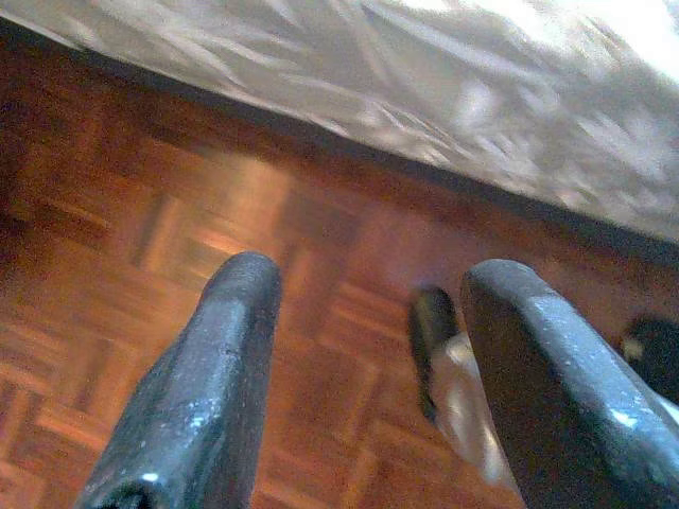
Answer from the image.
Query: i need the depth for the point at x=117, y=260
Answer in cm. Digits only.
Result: 69.4
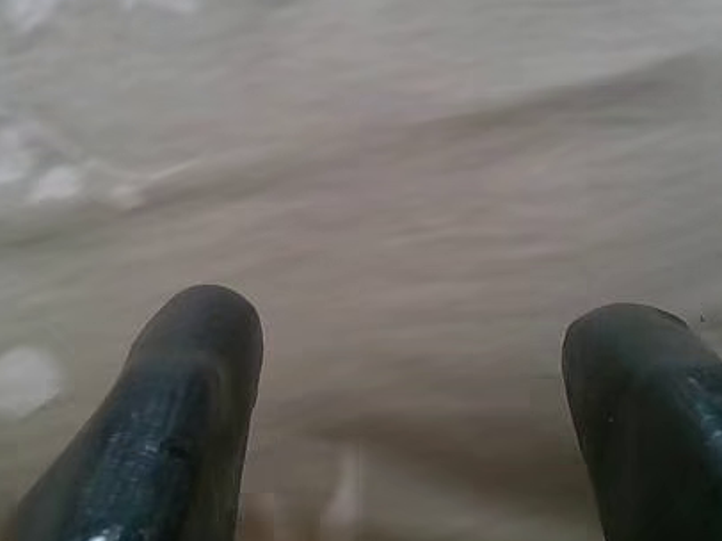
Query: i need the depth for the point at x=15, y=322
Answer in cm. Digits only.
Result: 21.5
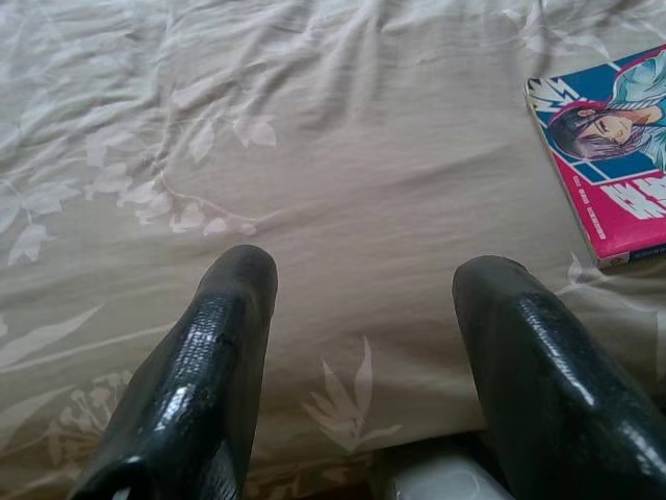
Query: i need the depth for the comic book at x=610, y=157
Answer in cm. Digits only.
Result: 27.8
